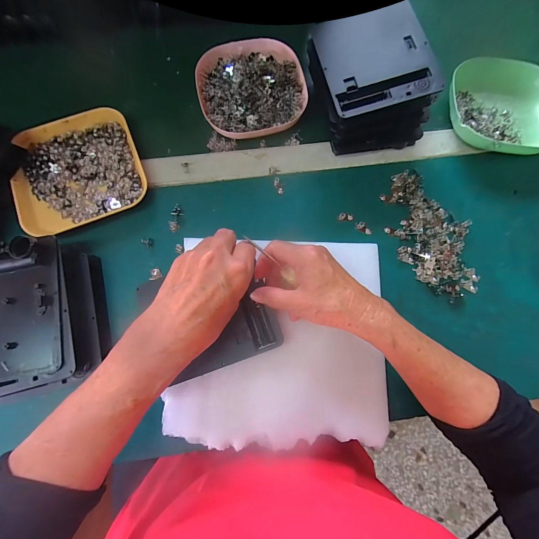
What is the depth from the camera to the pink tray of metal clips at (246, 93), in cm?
37.2
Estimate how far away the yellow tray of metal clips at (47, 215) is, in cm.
34.7
